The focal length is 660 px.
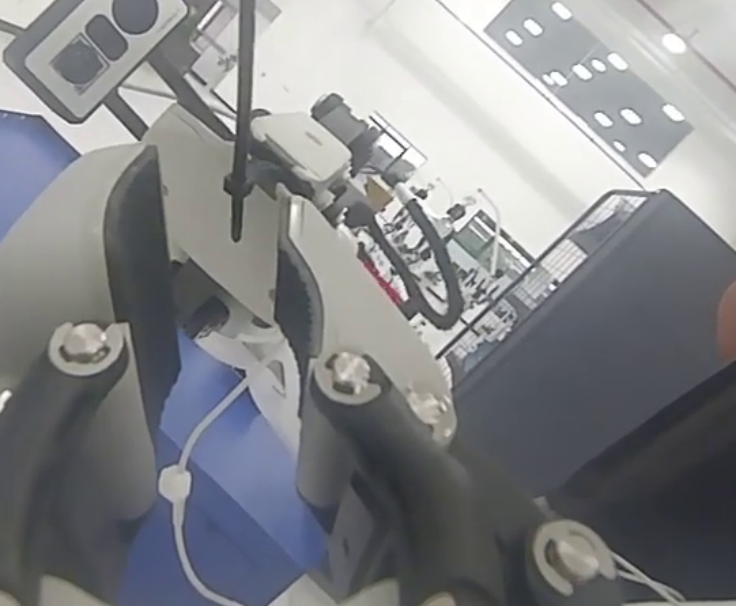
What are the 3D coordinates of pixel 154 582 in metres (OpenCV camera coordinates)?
(-0.196, 0.260, 0.606)

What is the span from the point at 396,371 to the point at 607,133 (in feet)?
24.228

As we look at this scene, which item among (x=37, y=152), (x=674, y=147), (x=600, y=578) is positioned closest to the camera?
(x=600, y=578)

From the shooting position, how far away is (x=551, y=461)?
202.6 centimetres

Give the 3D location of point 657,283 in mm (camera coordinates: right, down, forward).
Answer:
(802, -62, 2020)

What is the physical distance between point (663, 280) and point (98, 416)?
211.6 centimetres

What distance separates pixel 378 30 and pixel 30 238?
7225 mm

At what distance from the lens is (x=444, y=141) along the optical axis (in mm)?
6815

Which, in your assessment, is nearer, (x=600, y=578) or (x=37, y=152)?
(x=600, y=578)

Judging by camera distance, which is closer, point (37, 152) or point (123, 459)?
point (123, 459)

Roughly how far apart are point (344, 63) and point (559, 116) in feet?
7.252

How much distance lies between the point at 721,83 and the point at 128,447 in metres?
7.723

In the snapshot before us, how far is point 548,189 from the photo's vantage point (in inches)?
269.50

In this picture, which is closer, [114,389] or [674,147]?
[114,389]

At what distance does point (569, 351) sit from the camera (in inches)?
80.17

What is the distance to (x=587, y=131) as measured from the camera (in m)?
6.835

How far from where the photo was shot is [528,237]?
667.0 cm

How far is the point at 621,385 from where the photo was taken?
2017mm

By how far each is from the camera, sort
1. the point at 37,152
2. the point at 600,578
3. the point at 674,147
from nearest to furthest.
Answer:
the point at 600,578
the point at 37,152
the point at 674,147

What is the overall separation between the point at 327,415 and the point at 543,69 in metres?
7.335

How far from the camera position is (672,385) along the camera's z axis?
6.595 feet

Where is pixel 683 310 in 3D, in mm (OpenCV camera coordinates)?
(865, 13, 2018)

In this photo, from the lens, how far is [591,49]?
6.761m
